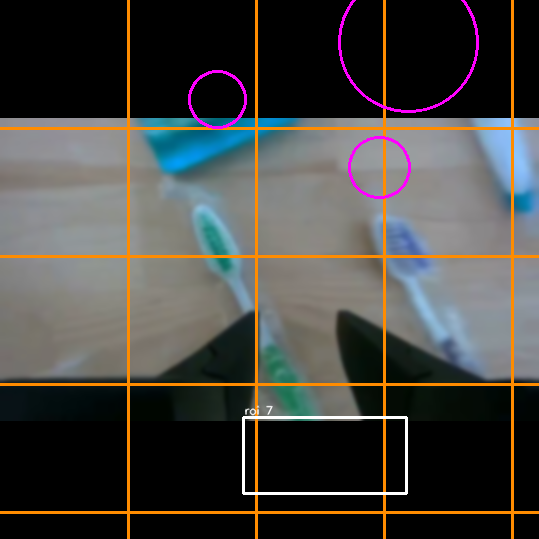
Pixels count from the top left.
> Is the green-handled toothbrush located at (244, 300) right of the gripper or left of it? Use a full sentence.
Relative to the end effector, the green-handled toothbrush located at (244, 300) falls on the left.
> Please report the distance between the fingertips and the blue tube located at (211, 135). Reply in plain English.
Straight-line range from the fingertips to the blue tube located at (211, 135): 0.086 meters.
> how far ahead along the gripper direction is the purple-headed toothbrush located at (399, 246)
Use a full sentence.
Depth-wise, along the approach, the purple-headed toothbrush located at (399, 246) lies in front of the fingers by 0.029 meters.
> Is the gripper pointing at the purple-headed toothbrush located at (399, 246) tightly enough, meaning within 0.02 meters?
nope
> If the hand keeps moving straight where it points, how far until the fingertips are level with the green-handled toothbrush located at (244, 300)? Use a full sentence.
Only counting the approach direction, the green-handled toothbrush located at (244, 300) is forward of the fingertip plane by 0.016 meters.
